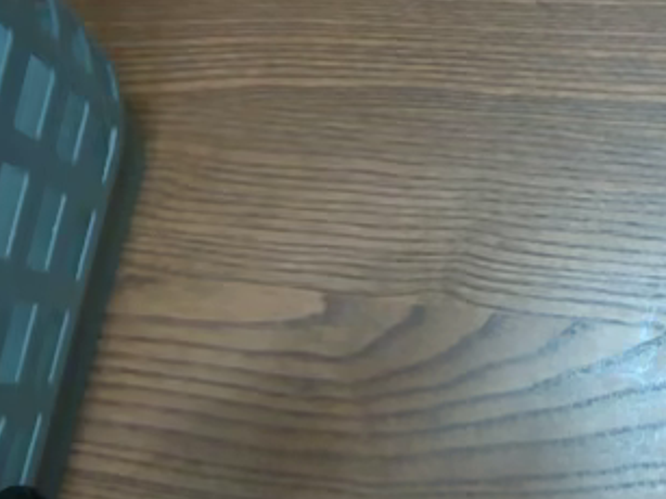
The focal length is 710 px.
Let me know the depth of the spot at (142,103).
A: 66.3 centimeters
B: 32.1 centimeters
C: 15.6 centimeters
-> B
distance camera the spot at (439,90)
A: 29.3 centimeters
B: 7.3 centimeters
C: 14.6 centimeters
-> A
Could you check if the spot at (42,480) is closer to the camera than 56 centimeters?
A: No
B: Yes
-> B
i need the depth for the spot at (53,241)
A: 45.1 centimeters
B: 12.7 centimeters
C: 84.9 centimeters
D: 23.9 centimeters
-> D
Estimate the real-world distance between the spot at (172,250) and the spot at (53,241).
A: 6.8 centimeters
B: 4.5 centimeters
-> A
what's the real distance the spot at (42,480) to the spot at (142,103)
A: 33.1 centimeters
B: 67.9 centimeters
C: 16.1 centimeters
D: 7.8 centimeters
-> C
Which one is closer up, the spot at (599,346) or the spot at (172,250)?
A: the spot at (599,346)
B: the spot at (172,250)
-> A
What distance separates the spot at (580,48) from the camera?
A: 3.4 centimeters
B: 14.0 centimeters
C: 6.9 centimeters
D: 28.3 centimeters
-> D
